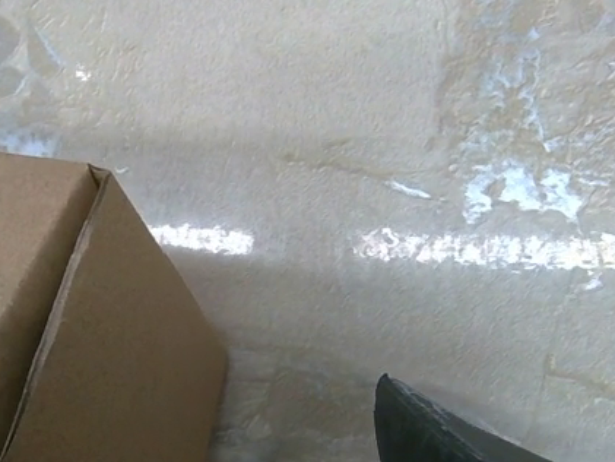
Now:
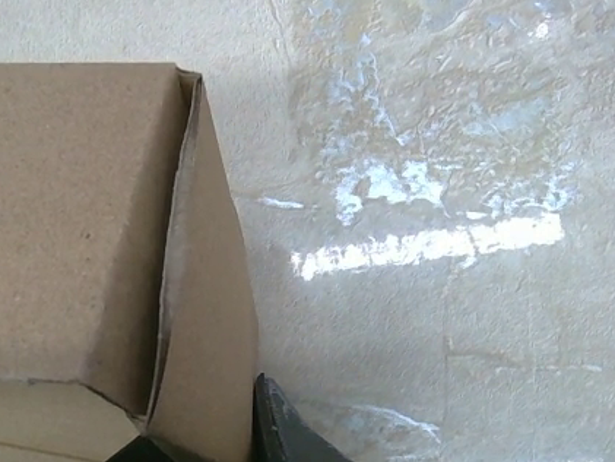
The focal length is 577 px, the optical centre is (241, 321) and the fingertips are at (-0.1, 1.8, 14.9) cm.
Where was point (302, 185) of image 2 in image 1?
[433, 175]
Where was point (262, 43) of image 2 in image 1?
[422, 23]
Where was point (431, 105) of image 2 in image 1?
[590, 114]
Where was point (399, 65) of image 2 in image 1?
[564, 66]
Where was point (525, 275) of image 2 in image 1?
out of view
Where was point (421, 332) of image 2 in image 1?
[524, 345]
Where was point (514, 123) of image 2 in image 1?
out of view
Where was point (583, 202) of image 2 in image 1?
out of view
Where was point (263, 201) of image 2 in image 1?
[390, 184]
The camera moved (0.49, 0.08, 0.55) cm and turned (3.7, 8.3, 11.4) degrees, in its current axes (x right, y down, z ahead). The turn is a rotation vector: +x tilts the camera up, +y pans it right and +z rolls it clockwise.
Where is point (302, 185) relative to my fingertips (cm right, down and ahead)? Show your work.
In image 1: (433, 175)
Lens distortion: small, but the point shifts too little to triangulate reliably
Depth by eye ≈ 16.5 cm
Right of the camera = (x - centre x) × depth / focal length = (302 - 241) × 16.5 / 577 = 1.7 cm
Down from the camera = (y - centre y) × depth / focal length = (185 - 321) × 16.5 / 577 = -3.9 cm
From the fingertips = (right, down, depth) - fingertips = (1.7, -3.9, 16.5) - (-0.1, 1.8, 14.9) = (1.8, -5.7, 1.6) cm
Would the fingertips close on that exact spot? no
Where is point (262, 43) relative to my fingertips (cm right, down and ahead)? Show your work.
In image 1: (422, 23)
Lens distortion: small, but the point shifts too little to triangulate reliably
Depth by eye ≈ 16.8 cm
Right of the camera = (x - centre x) × depth / focal length = (262 - 241) × 16.8 / 577 = 0.6 cm
Down from the camera = (y - centre y) × depth / focal length = (43 - 321) × 16.8 / 577 = -8.1 cm
From the fingertips = (right, down, depth) - fingertips = (0.6, -8.1, 16.8) - (-0.1, 1.8, 14.9) = (0.7, -9.9, 1.9) cm
Would the fingertips close on that exact spot? no
